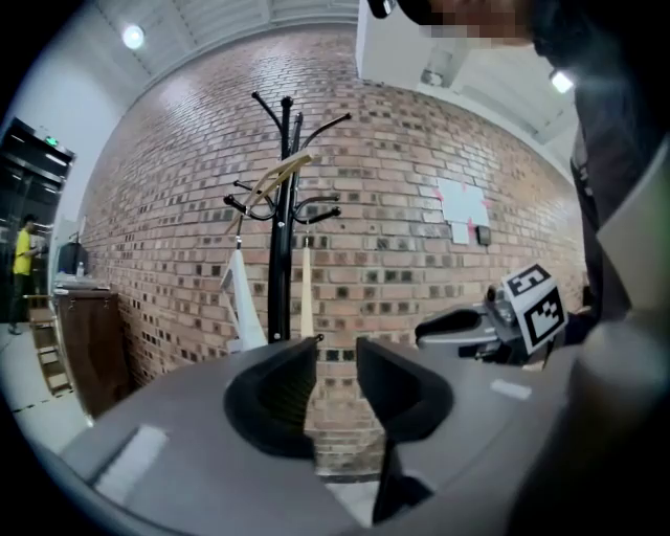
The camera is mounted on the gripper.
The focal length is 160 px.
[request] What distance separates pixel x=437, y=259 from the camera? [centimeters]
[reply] 57.2 cm
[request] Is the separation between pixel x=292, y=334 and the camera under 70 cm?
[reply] yep
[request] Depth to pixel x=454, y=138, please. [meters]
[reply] 0.638 m
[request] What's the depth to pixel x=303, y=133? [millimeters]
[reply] 614 mm
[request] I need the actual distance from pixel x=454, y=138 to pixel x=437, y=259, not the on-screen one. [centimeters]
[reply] 75.1 cm
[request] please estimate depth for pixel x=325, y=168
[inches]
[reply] 23.6 in
